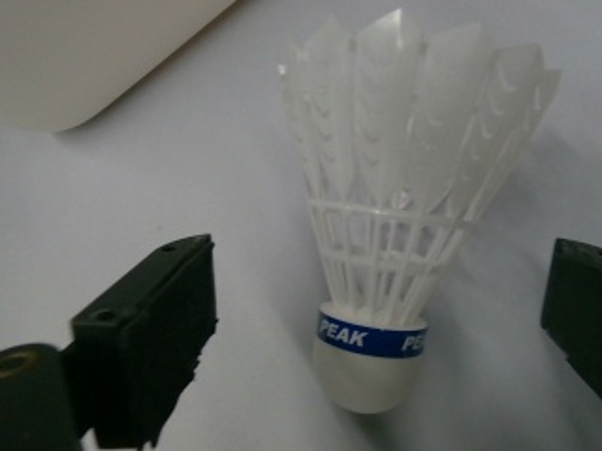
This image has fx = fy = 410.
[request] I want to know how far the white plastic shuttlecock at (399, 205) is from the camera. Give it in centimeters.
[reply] 8.3
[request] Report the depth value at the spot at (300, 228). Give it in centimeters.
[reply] 12.9
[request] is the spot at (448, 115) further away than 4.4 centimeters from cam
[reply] yes
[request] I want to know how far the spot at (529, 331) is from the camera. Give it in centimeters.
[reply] 9.7
